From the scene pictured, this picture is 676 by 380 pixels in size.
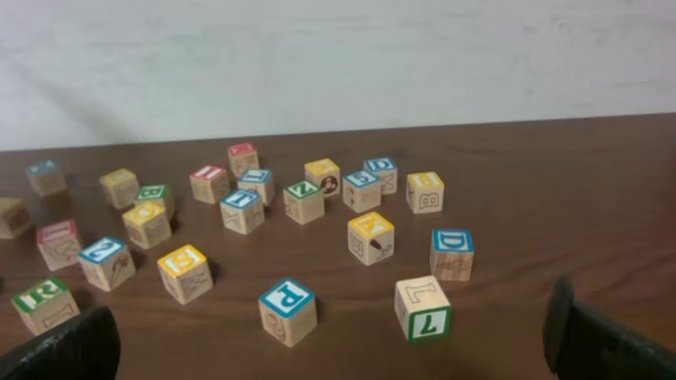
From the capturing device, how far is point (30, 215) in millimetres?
457

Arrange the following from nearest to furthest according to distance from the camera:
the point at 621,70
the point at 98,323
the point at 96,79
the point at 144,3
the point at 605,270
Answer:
the point at 98,323, the point at 605,270, the point at 144,3, the point at 96,79, the point at 621,70

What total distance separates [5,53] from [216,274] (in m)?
0.45

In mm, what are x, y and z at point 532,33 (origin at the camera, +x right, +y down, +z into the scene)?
(263, -212, 578)

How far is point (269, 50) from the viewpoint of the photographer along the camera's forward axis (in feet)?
1.86

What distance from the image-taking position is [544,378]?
0.898ft

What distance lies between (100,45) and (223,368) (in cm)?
46.9

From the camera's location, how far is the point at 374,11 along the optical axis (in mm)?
551

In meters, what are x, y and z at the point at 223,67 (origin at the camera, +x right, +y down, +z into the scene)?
(-0.155, -0.166, 0.572)

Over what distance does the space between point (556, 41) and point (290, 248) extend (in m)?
0.47

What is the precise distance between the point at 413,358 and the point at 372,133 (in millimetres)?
382

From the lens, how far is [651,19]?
1.900ft

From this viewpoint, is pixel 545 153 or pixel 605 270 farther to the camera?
pixel 545 153

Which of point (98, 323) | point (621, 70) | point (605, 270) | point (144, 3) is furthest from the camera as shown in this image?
point (621, 70)

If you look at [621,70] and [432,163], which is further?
[621,70]

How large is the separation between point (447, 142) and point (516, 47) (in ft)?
0.53

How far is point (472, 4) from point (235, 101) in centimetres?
34.3

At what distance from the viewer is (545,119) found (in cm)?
63.9

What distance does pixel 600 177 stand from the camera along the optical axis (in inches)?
19.23

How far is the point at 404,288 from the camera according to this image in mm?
304

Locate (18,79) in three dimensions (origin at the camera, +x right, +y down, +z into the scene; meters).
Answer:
(-0.432, -0.150, 0.561)

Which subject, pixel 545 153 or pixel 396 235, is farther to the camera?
pixel 545 153

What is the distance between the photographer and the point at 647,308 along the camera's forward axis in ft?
1.05
